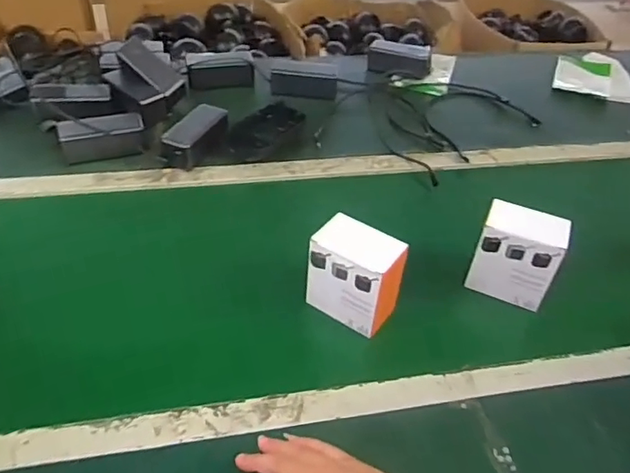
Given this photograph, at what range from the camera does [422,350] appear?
3.103 feet

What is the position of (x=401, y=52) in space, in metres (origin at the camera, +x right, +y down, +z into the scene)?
(0.187, -0.398, 1.200)

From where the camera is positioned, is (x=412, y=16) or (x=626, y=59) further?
(x=412, y=16)

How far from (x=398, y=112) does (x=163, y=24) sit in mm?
1299

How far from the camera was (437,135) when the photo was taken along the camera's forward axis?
1.019 meters

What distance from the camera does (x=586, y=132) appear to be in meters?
1.129

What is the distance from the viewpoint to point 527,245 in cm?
68.0

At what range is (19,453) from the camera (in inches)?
21.45

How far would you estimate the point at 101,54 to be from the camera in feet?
3.507

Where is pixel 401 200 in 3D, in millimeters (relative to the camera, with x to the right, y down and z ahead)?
(145, -61, 931)

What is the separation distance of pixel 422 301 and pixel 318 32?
1.455 metres

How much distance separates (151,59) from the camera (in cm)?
101.0

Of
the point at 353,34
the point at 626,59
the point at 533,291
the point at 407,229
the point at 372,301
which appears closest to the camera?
the point at 372,301

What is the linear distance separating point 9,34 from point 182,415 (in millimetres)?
2094

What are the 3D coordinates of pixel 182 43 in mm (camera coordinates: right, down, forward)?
(-447, -650, 1876)

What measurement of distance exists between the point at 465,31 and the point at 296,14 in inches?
27.49

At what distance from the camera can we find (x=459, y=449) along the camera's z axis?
0.574m

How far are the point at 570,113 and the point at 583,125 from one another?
46 millimetres

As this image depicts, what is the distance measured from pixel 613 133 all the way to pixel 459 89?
30.9 centimetres

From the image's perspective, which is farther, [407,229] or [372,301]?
[407,229]

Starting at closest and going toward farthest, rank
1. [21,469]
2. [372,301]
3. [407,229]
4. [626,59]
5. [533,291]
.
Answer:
[21,469] → [372,301] → [533,291] → [407,229] → [626,59]

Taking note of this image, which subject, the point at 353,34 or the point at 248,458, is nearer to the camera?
the point at 248,458

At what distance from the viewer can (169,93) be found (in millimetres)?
1012
